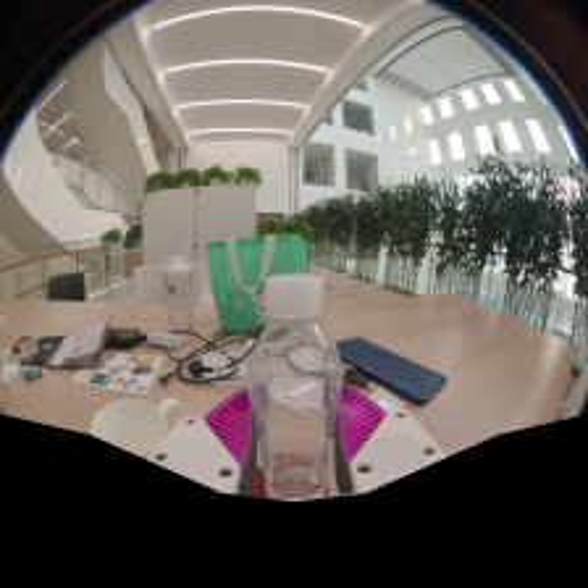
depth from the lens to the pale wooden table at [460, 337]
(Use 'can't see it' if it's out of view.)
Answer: About 0.58 m.
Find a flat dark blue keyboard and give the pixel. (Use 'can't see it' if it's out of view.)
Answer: [392, 371]
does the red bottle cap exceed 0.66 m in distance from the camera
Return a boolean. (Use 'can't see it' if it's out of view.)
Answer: can't see it
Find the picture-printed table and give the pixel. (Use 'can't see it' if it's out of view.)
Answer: can't see it
